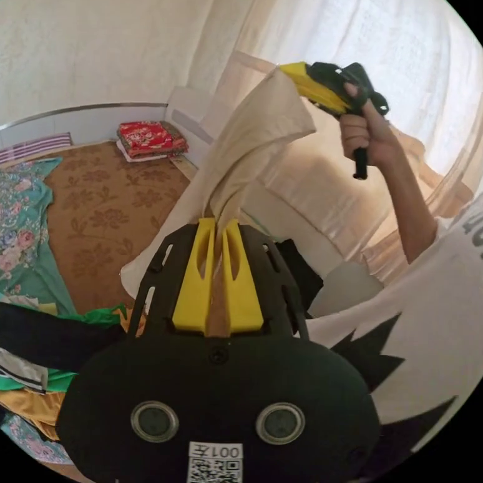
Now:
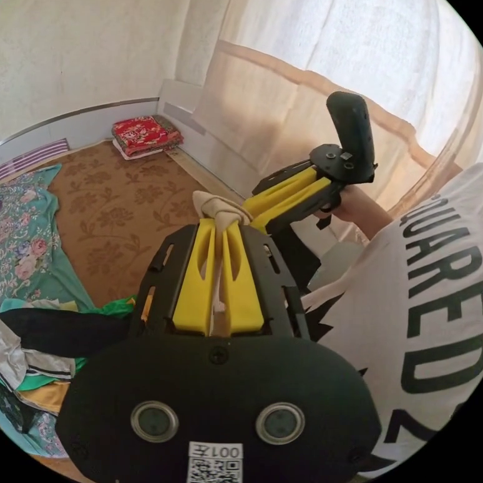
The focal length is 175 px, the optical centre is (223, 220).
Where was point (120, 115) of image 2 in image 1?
[127, 117]
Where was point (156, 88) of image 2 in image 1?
[167, 94]
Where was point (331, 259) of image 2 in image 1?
[332, 282]
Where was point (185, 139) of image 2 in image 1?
[190, 148]
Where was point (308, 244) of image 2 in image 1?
[310, 262]
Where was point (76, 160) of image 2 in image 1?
[77, 156]
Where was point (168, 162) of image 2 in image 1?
[171, 169]
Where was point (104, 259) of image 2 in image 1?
[92, 262]
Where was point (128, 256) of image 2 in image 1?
[118, 262]
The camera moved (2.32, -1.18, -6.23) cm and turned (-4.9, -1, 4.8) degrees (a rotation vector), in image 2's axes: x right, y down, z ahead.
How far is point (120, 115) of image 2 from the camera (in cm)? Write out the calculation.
Match in image 1: (127, 117)
Lens distortion: too large to triangulate
Depth by eye ≈ 151.2 cm
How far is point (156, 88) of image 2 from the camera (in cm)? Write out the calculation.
Match in image 1: (167, 94)
Lens distortion: too large to triangulate
Depth by eye ≈ 157.8 cm
